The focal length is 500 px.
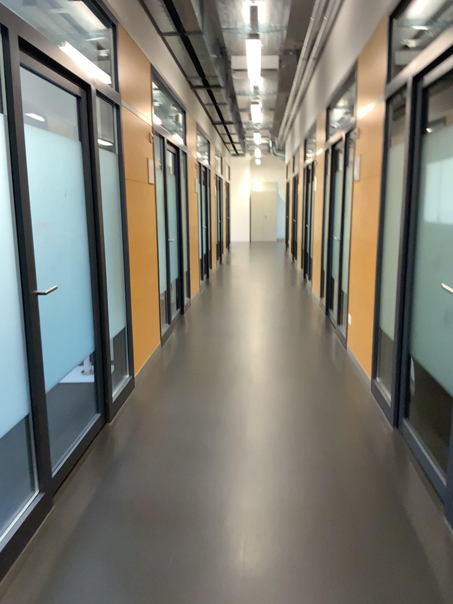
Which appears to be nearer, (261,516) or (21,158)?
(21,158)

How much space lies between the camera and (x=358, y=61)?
427 centimetres

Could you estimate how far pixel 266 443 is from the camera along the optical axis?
297cm

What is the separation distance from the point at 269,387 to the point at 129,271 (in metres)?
1.38

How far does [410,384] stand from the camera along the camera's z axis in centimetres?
366

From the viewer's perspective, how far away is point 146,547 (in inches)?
81.8

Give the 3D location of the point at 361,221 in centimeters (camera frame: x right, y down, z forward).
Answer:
(109, -64, 412)

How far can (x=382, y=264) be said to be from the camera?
3.57 m

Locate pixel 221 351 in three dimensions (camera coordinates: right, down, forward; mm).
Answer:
(-54, 486, 4773)

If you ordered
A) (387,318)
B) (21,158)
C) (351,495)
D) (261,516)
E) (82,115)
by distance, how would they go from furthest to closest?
(387,318) > (82,115) > (351,495) > (261,516) > (21,158)

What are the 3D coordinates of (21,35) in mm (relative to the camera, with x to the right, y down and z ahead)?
(-844, -1084, 2064)

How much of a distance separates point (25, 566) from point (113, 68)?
2991mm

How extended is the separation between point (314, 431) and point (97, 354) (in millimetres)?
1430

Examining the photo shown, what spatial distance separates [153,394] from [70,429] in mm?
1101

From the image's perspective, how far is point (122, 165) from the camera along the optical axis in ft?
12.1

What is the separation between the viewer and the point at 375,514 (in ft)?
7.54

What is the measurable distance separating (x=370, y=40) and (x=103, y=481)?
377 cm

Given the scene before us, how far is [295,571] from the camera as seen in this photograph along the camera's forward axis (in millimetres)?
1945

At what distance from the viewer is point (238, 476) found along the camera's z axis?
2.62 meters

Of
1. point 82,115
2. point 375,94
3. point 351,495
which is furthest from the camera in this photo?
point 375,94

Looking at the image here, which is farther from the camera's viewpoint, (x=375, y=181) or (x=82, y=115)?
(x=375, y=181)

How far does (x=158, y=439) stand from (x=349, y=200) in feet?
8.87

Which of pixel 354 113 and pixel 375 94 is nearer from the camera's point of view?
pixel 375 94
